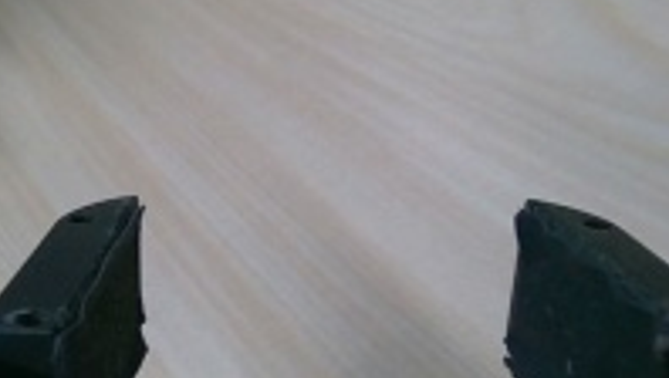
| the point at 62,113 depth (centimeters) | 24.1 |
| shallower of the point at 282,42 and the point at 251,278 | point at 251,278 |
| depth reading for the point at 390,291 (centimeters) | 17.3 |
| deeper of the point at 636,261 and the point at 45,210 | point at 45,210 |
